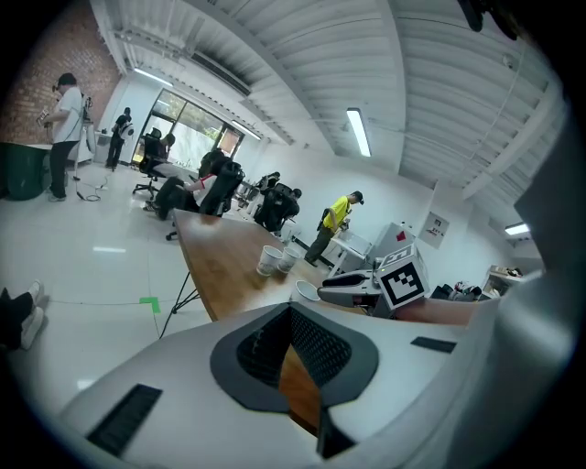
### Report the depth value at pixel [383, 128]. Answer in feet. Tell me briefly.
Maybe 5.6 ft.

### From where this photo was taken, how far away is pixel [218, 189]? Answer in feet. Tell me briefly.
Somewhere near 4.5 ft.

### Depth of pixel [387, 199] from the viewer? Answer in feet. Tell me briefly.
Close to 9.3 ft.

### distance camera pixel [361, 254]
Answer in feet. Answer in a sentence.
It's roughly 7.1 ft from the lens.

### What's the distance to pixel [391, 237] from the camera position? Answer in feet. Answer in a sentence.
It's roughly 7.2 ft from the lens.

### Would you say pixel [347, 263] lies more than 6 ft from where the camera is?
yes

